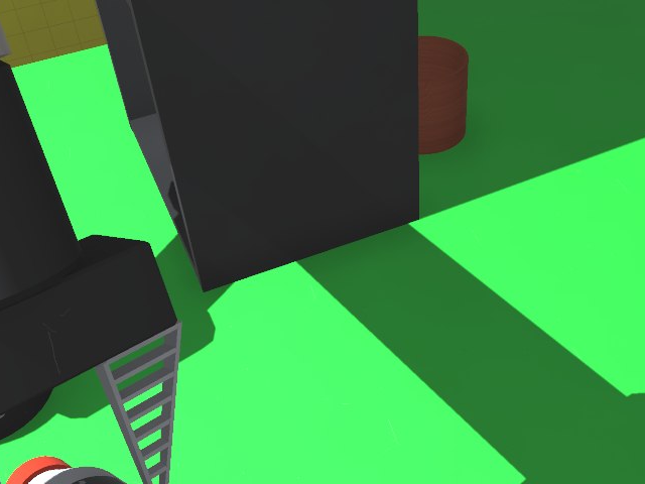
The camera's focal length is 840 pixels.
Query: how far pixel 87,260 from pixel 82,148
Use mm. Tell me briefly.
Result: Close to 635mm.
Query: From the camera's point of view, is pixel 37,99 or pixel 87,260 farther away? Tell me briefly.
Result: Pixel 37,99 lies farther out.
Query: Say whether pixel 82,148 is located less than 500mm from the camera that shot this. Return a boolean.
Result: False
